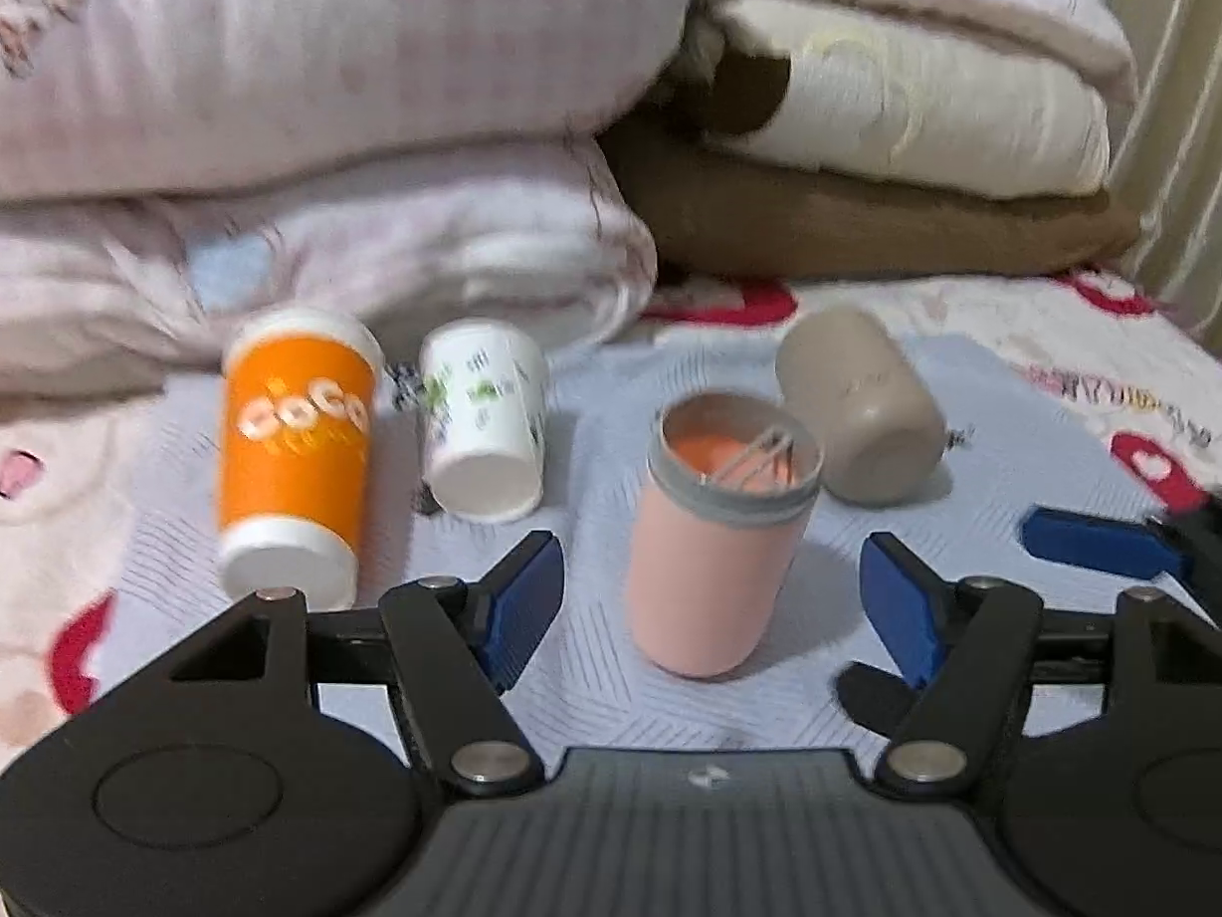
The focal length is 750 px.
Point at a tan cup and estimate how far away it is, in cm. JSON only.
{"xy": [846, 375], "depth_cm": 39.2}
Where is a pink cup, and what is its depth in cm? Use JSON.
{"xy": [724, 515], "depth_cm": 23.4}
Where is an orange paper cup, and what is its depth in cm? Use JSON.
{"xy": [305, 371], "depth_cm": 30.0}
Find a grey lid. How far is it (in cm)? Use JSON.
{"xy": [735, 416], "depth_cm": 26.7}
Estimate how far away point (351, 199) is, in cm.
38.5
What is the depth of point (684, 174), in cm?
58.7
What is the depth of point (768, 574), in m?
0.26
